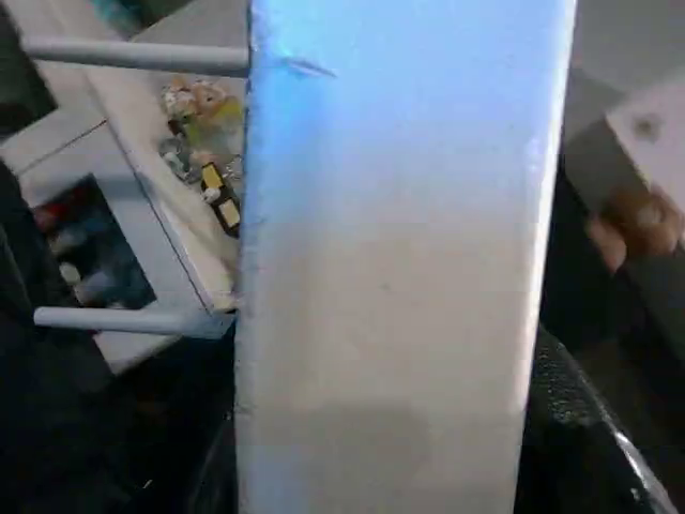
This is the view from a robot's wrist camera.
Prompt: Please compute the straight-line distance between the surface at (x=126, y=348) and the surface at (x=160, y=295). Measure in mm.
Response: In the real scene, the surface at (x=126, y=348) and the surface at (x=160, y=295) are separated by 106 millimeters, point to point.

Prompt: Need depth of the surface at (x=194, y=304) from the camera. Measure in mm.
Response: The surface at (x=194, y=304) sits 677 millimeters from the camera.

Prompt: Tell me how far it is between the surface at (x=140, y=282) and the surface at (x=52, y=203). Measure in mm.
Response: From the surface at (x=140, y=282) to the surface at (x=52, y=203) it is 199 millimeters.

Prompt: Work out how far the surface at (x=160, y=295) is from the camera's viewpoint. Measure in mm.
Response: The picture puts the surface at (x=160, y=295) at a depth of 674 millimeters.

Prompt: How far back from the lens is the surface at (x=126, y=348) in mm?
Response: The z-distance from the camera to the surface at (x=126, y=348) is 682 millimeters.

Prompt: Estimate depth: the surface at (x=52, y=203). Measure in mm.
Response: From where the picture was taken, the surface at (x=52, y=203) is about 691 millimeters away.

